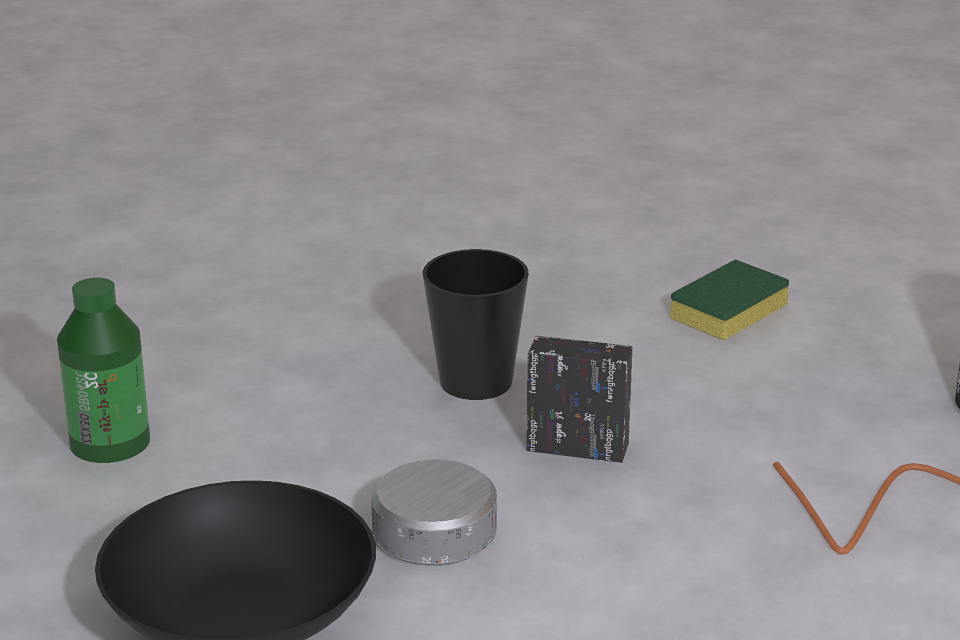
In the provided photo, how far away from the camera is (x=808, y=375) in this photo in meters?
1.509

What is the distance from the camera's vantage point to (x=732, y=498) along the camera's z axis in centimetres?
135.5

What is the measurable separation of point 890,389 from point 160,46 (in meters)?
1.027

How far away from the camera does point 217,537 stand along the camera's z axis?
4.223 ft

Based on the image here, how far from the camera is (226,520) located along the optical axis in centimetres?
129.2

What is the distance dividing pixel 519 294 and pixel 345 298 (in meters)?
0.234

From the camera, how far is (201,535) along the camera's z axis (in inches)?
50.60

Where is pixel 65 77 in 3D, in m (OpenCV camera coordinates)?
(-0.449, -0.262, 2.087)

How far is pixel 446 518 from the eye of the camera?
1.271 metres

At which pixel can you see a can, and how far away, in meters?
[434, 512], 1.278 meters

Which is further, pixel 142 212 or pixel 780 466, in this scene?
pixel 142 212

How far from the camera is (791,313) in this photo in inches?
63.01

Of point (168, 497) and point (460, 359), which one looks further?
point (460, 359)

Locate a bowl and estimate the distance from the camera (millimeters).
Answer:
[236,563], 1279 millimeters

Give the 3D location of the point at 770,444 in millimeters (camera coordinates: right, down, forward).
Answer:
(214, 92, 1418)

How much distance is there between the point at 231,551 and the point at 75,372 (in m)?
0.187

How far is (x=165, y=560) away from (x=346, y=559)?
0.395 feet

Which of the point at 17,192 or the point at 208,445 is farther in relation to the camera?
the point at 17,192

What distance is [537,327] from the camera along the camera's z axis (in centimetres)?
158.0
